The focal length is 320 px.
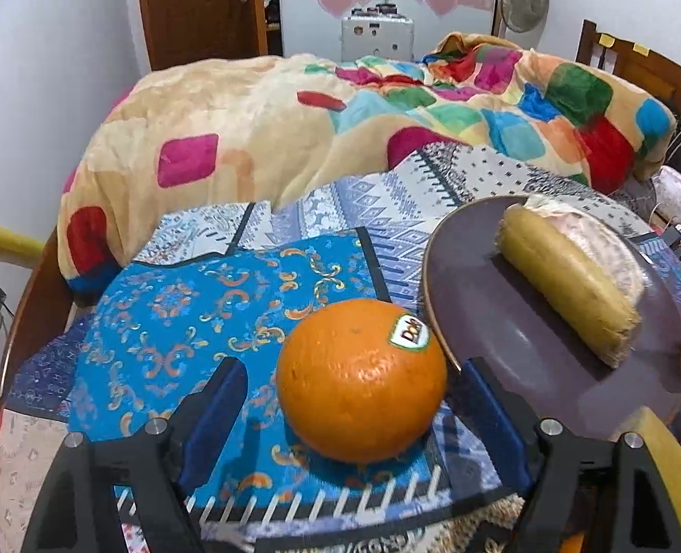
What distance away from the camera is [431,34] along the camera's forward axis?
149.4 cm

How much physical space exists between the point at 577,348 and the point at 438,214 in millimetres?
194

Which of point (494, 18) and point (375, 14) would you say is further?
point (494, 18)

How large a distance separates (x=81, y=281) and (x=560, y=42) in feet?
7.09

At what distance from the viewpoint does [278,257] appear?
20.1 centimetres

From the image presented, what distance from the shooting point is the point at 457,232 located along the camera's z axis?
7.56 inches

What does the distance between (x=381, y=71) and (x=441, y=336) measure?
0.87 meters

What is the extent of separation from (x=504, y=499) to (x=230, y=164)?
41.7cm

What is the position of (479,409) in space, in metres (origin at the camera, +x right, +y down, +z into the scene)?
(0.044, 0.043, 0.090)

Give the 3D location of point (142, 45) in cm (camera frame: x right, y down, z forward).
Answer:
(-153.1, -174.5, 158.6)

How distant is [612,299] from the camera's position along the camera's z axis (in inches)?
4.66

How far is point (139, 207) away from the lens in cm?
38.3

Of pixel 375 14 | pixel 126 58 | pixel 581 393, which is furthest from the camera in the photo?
pixel 126 58

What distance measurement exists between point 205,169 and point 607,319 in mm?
429

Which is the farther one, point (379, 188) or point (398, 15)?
point (398, 15)

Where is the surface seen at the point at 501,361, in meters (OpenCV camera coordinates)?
(0.079, 0.042, 0.139)

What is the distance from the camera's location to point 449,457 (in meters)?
0.12

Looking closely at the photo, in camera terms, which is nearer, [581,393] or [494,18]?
[581,393]

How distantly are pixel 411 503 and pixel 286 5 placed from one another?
2.04 m

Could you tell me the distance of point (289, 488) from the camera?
0.11 metres

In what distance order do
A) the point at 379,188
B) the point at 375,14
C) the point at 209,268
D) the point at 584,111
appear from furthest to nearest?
1. the point at 375,14
2. the point at 584,111
3. the point at 379,188
4. the point at 209,268

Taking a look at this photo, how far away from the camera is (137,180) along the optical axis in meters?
0.39

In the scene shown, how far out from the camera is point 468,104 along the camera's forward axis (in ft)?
1.54
